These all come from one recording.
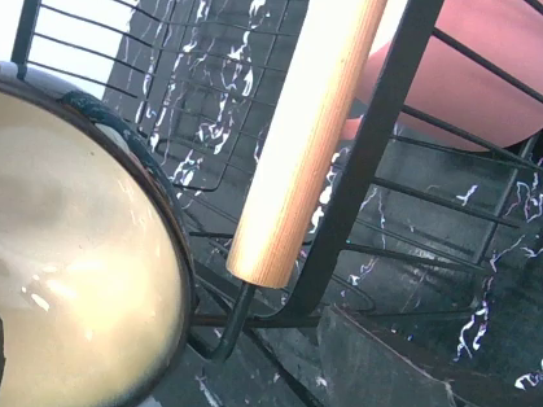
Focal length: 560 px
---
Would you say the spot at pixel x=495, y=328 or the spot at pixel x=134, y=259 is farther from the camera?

The spot at pixel x=495, y=328

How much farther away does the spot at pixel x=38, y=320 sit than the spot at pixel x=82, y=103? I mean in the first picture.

3.5 centimeters

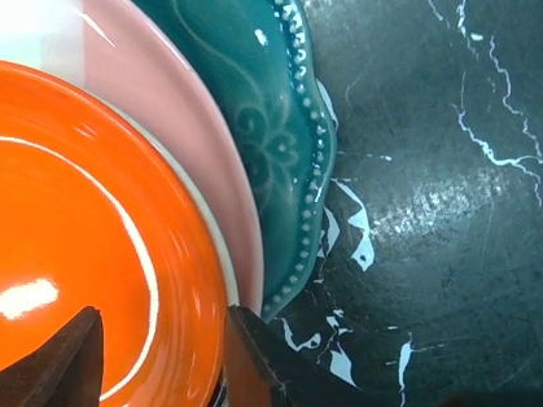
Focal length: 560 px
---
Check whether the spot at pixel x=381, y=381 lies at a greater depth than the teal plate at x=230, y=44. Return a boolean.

True

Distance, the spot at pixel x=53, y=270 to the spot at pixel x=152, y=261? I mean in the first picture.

3.9 centimeters

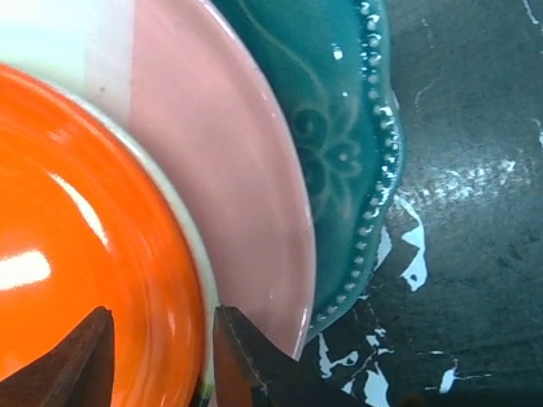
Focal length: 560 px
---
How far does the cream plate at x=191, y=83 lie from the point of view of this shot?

15.3 centimeters

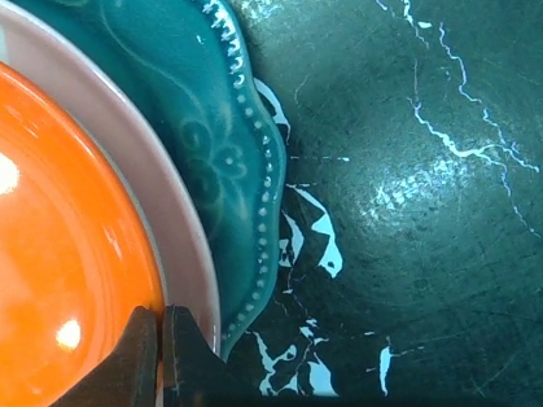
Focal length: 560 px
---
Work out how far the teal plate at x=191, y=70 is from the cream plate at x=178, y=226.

4.8 centimeters

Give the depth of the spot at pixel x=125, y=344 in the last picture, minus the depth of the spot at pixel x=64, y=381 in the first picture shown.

-5.7 centimeters

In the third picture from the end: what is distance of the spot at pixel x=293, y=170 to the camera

18.5 centimeters

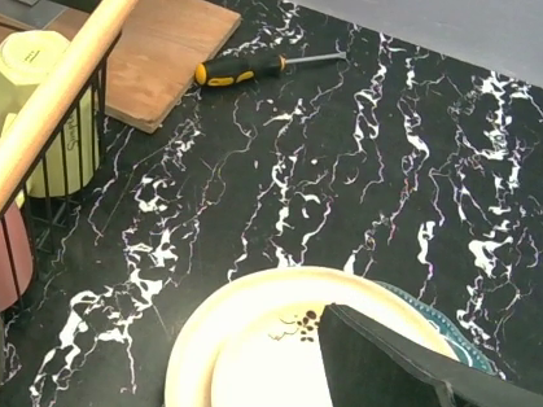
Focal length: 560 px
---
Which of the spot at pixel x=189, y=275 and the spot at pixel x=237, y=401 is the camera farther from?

The spot at pixel x=189, y=275

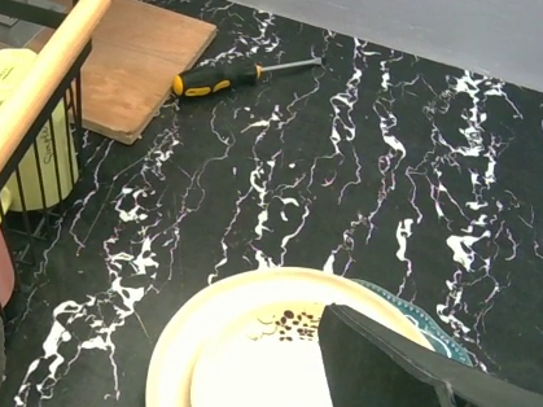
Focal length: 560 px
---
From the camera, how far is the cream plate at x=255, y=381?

38.2 centimeters

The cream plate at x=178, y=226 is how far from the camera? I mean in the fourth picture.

15.3 centimeters

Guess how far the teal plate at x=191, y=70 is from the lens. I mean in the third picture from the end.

16.8 centimeters

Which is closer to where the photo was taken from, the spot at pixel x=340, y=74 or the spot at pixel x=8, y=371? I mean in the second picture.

The spot at pixel x=8, y=371

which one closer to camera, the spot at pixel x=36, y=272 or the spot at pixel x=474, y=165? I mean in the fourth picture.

The spot at pixel x=36, y=272

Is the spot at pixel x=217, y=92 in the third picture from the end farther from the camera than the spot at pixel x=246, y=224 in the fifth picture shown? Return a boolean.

False

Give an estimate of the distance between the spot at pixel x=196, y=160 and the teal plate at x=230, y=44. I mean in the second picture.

4.3 centimeters

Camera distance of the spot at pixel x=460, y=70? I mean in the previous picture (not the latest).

72.7 centimeters

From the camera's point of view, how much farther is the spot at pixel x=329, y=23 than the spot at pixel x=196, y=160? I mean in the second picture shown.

3.3 centimeters

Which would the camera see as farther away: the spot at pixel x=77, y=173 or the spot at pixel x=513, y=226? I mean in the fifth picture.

The spot at pixel x=513, y=226

